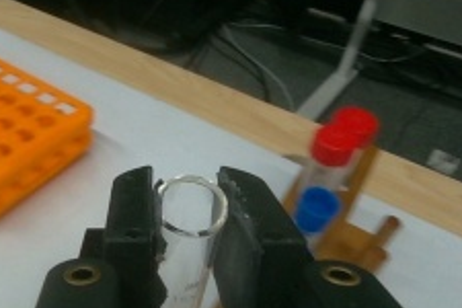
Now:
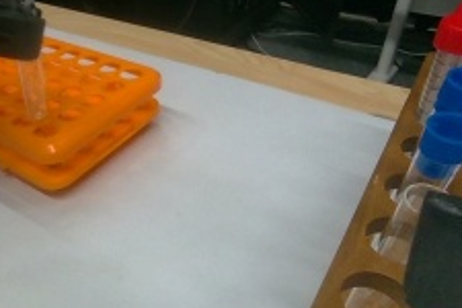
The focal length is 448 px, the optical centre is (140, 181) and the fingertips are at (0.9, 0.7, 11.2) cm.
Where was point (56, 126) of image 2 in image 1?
out of view
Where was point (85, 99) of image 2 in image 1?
[19, 132]
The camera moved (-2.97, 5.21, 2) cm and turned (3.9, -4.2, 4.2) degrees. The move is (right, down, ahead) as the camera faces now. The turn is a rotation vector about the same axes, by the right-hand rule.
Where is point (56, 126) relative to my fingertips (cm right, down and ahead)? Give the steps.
Same point in image 1: out of view, so can't triangulate
Estimated depth ≈ 29.5 cm
Right of the camera = (x - centre x) * depth / focal length = (56 - 140) * 29.5 / 448 = -5.5 cm
Down from the camera = (y - centre y) * depth / focal length = (126 - 181) * 29.5 / 448 = -3.6 cm
Offset = (right, down, depth) - fingertips = (-5.5, -3.6, 29.5) - (0.9, 0.7, 11.2) = (-6.4, -4.3, 18.3) cm
Between the fingers? no
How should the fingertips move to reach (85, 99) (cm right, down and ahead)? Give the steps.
Same point in image 1: (19, 132)
Lens distortion: small
Corrected for the turn = (19, 132) rotated by (-3.9, 4.2, -4.2) degrees = (52, 171)
Parallax in y = 171 - 99 = 72 px
Pixels from centre = 171 - 181 = -10 px
Depth = (focal length * move down - pixels from centre * move ahead) / parallax = (448 * 5.21 - (-10) * 2) / 72 = (2334.08 - (-20)) / 72 = 2354.08 / 72 = 32.7 cm
Right of the camera = (x - centre x) * depth / focal length = (85 - 140) * 32.7 / 448 = -4.0 cm
Down from the camera = (y - centre y) * depth / focal length = (99 - 181) * 32.7 / 448 = -6.0 cm
Offset = (right, down, depth) - fingertips = (-4.0, -6.0, 32.7) - (0.9, 0.7, 11.2) = (-4.9, -6.7, 21.5) cm
Between the fingers? no
